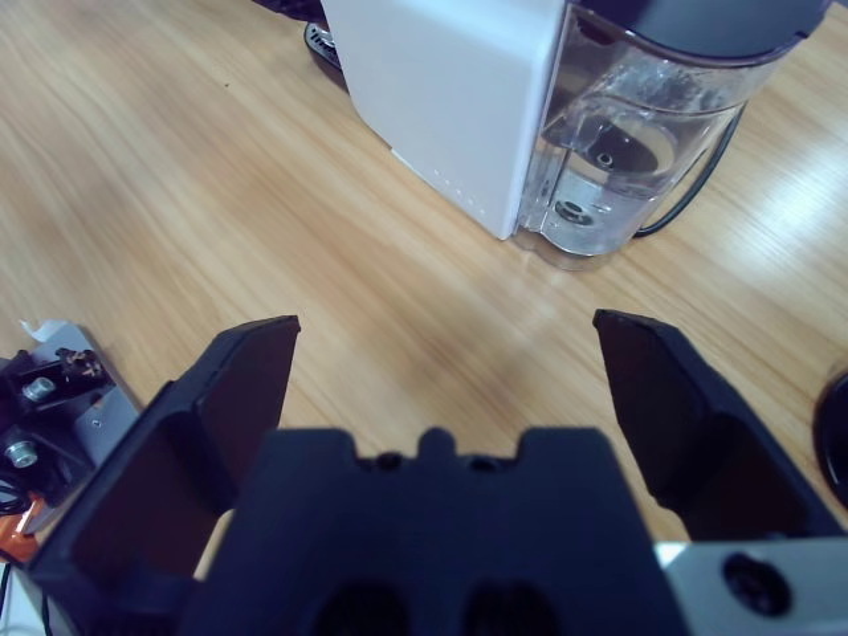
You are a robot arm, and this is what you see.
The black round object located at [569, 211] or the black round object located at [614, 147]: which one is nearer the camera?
The black round object located at [614, 147] is in front.
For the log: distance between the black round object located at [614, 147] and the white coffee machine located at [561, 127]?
approx 0.026 m
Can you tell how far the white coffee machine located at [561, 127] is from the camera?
The camera is 0.185 m from the white coffee machine located at [561, 127].
